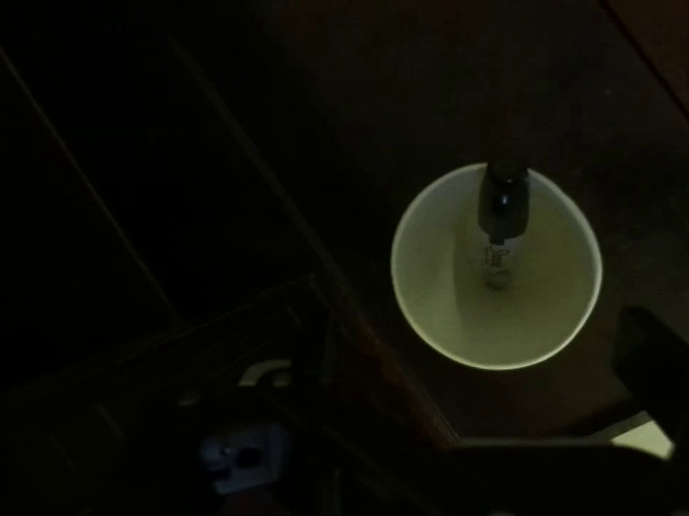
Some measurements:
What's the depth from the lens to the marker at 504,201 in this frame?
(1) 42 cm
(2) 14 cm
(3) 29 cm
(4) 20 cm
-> 4
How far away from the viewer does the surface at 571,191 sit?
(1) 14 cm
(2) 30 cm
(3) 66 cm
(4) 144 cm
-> 2
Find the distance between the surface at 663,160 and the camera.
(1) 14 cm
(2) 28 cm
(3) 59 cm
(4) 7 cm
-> 2
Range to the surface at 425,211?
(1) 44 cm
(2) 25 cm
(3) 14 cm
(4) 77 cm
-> 2
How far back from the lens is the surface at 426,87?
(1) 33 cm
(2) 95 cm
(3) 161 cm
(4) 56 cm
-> 1
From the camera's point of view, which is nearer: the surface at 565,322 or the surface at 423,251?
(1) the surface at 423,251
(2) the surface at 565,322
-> 2
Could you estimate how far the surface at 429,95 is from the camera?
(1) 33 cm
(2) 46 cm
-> 1
